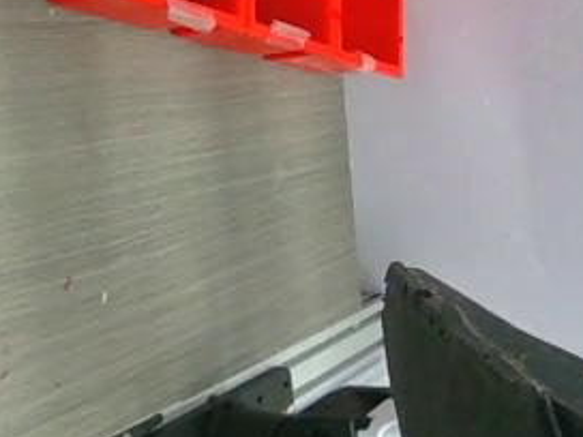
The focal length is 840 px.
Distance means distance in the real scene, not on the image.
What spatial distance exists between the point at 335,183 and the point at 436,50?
16.5 centimetres

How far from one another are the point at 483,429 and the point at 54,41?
482 millimetres

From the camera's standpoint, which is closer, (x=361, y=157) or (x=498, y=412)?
(x=498, y=412)

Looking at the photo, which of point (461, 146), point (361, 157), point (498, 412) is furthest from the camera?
point (361, 157)

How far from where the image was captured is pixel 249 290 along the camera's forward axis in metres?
0.71

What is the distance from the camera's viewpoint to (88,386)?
0.56 metres

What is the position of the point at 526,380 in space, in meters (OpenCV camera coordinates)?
(0.025, 0.017, 0.094)

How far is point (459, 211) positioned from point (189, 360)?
0.34m

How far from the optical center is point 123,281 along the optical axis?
58.3cm

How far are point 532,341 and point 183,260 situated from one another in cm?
54.2

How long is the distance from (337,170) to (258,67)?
0.516 feet

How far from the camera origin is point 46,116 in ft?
1.72

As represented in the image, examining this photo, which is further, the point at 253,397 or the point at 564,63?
the point at 564,63

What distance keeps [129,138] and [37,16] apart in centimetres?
11.1

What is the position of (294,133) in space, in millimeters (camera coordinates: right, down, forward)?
(1, -77, 767)

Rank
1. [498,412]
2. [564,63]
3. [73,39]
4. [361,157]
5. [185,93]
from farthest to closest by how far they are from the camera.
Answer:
[361,157]
[564,63]
[185,93]
[73,39]
[498,412]

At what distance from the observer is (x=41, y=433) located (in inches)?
20.59

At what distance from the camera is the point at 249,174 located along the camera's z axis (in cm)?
70.9

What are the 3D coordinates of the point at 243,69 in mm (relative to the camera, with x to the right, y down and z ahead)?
(-41, -125, 700)

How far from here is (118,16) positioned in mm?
548

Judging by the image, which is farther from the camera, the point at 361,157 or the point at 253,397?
the point at 361,157

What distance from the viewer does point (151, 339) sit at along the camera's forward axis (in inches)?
23.91

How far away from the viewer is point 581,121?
784 millimetres
